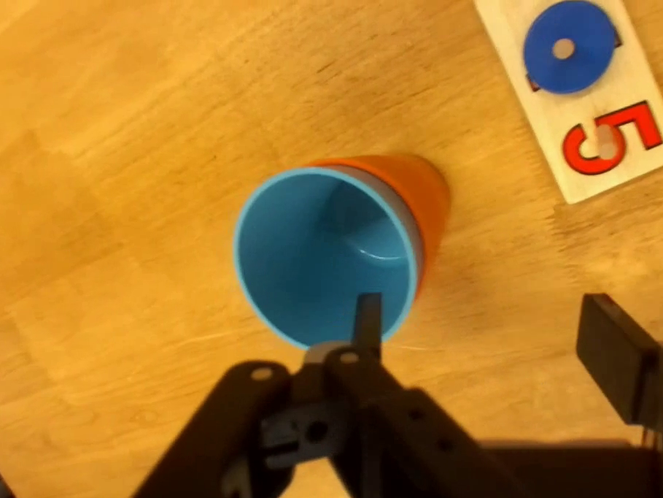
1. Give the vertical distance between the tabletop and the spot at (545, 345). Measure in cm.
0.0 cm
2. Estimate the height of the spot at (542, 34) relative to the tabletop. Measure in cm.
2.3 cm
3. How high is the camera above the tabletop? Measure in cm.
28.2 cm
